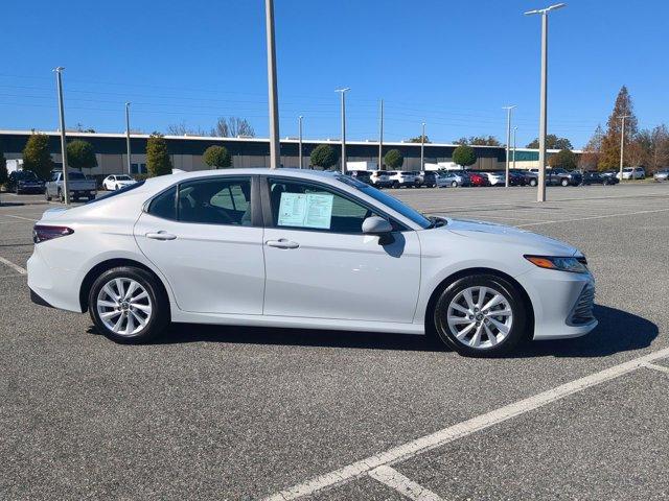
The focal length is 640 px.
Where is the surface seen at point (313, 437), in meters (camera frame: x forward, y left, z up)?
(3.63, 0.12, -1.07)

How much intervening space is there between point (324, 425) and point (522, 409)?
4.10ft

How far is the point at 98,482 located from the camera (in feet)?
10.3

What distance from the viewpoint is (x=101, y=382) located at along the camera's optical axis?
15.0 feet

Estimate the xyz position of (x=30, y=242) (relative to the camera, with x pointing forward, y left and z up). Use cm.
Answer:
(1334, 633, 16)

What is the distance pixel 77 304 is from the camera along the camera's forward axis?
555 cm

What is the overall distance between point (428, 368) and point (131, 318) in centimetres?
253

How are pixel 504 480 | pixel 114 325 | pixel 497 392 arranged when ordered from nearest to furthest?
pixel 504 480
pixel 497 392
pixel 114 325

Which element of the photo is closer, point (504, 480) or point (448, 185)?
point (504, 480)

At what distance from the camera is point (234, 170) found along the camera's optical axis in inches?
224

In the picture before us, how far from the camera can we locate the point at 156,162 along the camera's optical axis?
2266 inches

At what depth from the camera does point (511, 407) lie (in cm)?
404

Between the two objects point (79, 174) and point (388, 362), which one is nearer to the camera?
point (388, 362)

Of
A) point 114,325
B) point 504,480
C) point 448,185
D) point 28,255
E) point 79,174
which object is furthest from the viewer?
point 448,185

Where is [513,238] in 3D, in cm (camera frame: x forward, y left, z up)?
(518, -145, 10)

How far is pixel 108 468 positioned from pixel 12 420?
102 centimetres

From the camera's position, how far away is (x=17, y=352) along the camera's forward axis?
17.3 feet

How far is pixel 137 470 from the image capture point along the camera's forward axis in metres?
3.27

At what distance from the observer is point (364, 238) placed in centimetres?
506

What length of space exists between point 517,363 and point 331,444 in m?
1.98

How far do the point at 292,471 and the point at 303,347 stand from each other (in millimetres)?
2157

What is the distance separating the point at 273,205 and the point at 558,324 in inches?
96.7
